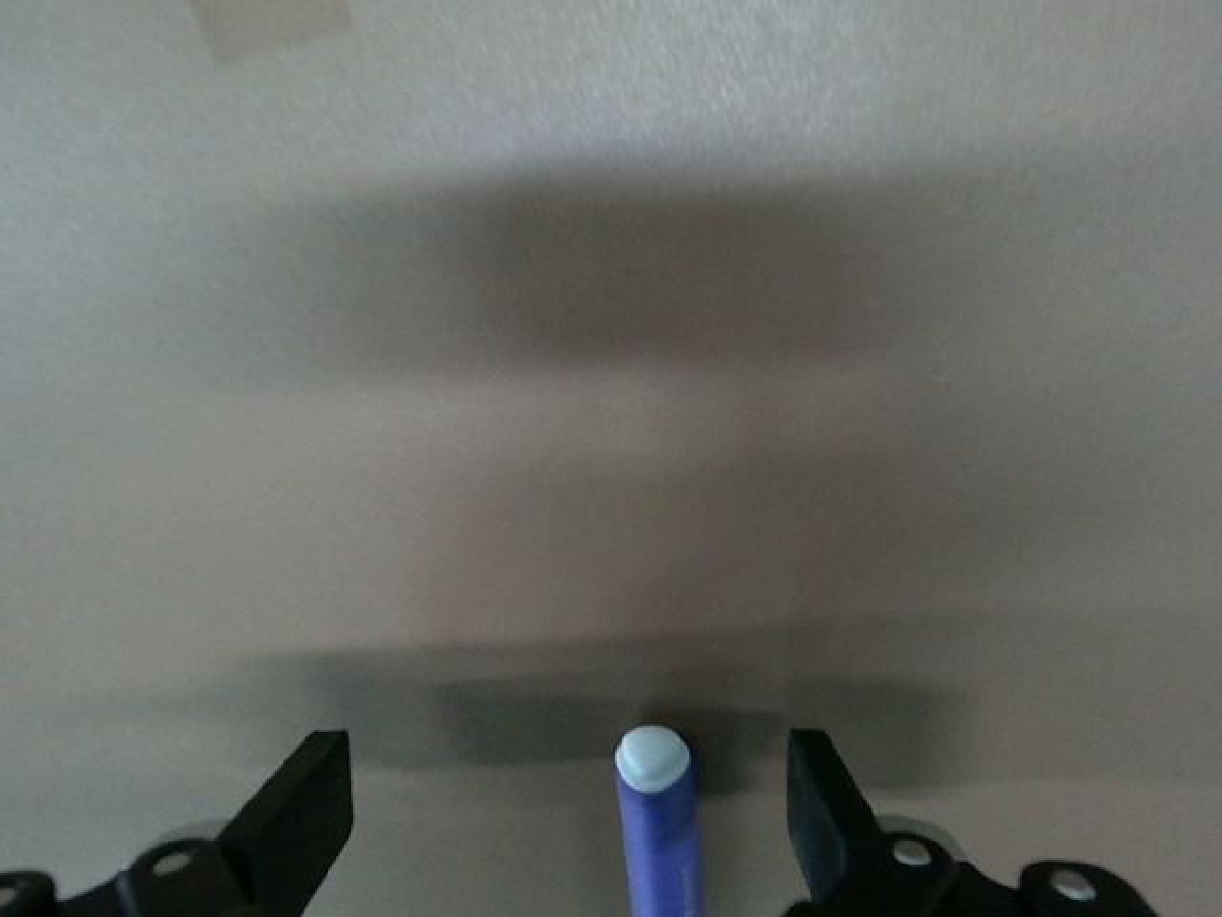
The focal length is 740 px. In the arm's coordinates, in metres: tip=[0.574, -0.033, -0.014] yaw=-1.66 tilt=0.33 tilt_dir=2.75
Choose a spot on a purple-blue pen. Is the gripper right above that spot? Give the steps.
Purple-blue pen: pixel (655, 784)
Spot straight below the gripper: (570, 746)
Offset right in the picture ≈ 0.020 m
Offset up in the picture ≈ 0.008 m, ignoring height (the point only appears below the landing spot because of the viewpoint)
Picture right, in the arm's axes = (cos(yaw), sin(yaw)) = (cos(-1.66), sin(-1.66)) = (-0.089, -0.996)
Picture up, in the arm's axes = (-sin(yaw), cos(yaw)) = (0.996, -0.089)
Move = offset right × picture right + offset up × picture up = 0.020 × (-0.089, -0.996) + 0.008 × (0.996, -0.089) = (0.006, -0.021) m
New position = tip + move = (0.574, -0.033) + (0.006, -0.021) = (0.580, -0.054) m
Length of the move = √(0.006² + (-0.021)²) = 0.022 m
Lined up (within 0.02 m)? 0.022 ≥ 0.02, so no
